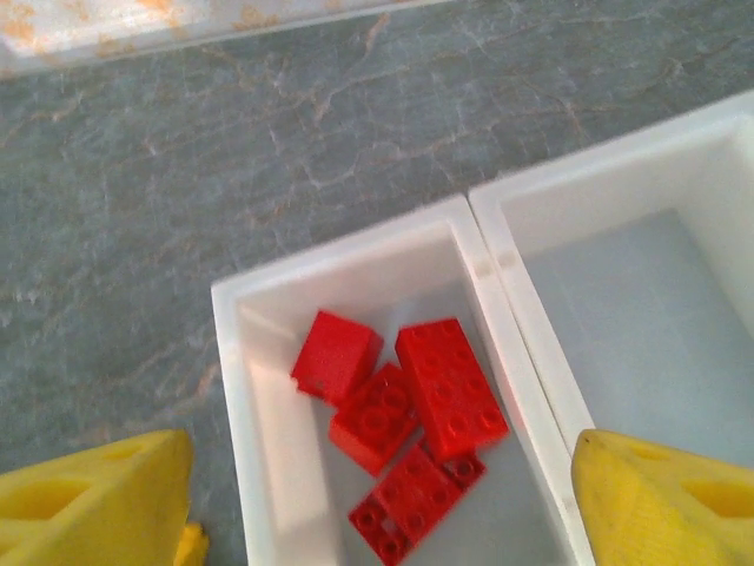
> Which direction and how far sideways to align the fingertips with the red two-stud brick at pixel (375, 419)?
4 mm left
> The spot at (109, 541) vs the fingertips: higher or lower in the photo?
Lower
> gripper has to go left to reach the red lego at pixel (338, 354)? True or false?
True
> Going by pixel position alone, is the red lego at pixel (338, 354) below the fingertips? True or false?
False
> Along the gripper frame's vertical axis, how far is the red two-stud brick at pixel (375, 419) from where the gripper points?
87 mm down
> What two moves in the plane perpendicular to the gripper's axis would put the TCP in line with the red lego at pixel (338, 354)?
22 mm left, 61 mm down
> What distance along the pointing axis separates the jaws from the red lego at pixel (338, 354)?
121 mm
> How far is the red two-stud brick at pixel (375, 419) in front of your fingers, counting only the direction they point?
104 mm
